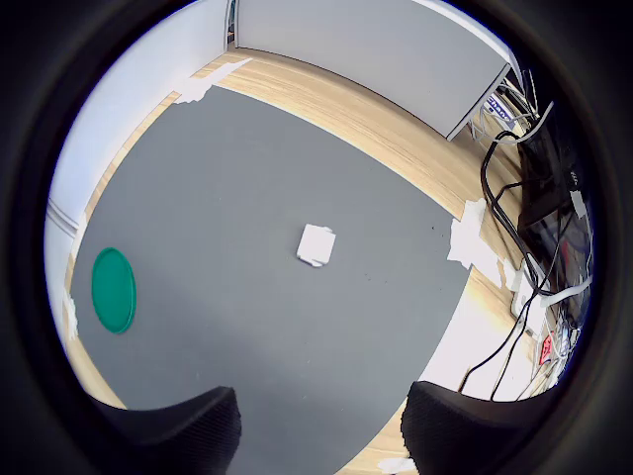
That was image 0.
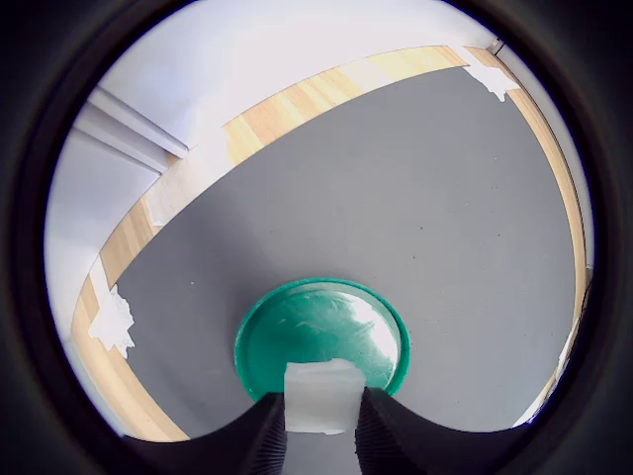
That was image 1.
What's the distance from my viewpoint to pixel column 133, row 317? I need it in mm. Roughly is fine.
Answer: 130
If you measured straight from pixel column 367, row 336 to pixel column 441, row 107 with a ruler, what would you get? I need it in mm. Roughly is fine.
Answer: 141
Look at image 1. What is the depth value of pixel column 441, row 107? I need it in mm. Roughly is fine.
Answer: 135
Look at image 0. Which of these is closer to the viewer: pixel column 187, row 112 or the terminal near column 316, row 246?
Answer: terminal near column 316, row 246
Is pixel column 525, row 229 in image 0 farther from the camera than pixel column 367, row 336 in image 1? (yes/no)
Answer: Yes
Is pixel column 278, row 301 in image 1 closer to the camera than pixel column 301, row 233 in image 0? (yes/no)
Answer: Yes
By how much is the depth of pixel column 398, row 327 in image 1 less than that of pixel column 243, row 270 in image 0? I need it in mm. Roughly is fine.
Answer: 89
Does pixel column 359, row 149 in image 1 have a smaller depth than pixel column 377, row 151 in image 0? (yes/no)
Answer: Yes
